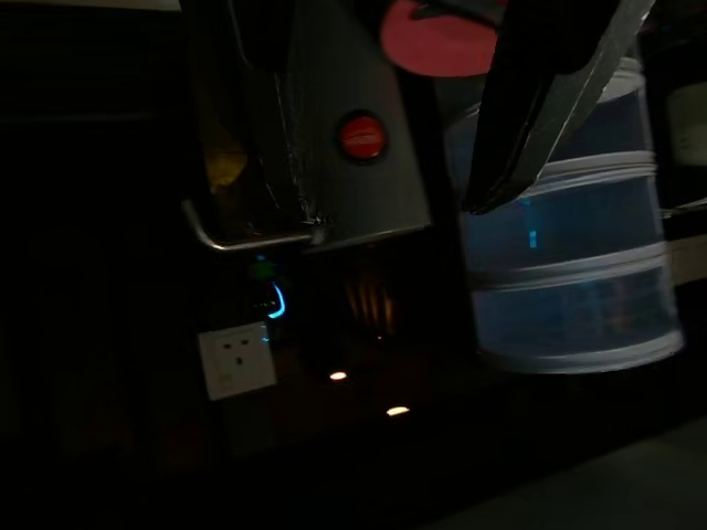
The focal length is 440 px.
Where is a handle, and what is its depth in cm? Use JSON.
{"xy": [313, 236], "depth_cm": 37.5}
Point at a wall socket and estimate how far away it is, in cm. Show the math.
Position in the image: (236, 358)
Edges: (204, 367), (271, 354)
Size in the image = sqrt((271 - 204)^2 + (367 - 354)^2) = 68 px
True size ≈ 8.0 cm
Distance = focal length * true size / size in the image = 440 * 8.0 / 68 = 51.8 cm
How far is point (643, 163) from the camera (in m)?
0.450
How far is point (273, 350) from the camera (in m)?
0.542
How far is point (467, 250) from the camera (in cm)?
52.5
